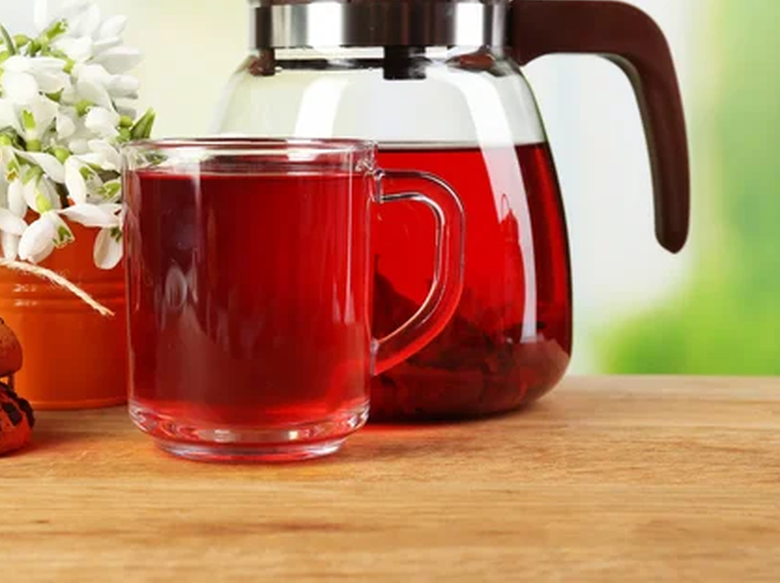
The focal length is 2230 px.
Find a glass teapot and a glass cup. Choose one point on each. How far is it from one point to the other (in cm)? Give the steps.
Glass teapot: pixel (451, 126), depth ~ 71.8 cm
Glass cup: pixel (264, 292), depth ~ 65.4 cm
Gap in the image plane ~ 8.0 cm
Depth gap = 71.8 - 65.4 = 6.4 cm
Straight-line distance = sqrt(gap in the image plane**2 + depth gap**2) = sqrt(8.0**2 + 6.4**2) = 10.2 cm
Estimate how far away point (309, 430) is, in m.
0.662
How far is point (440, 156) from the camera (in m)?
0.711
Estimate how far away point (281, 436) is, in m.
0.661
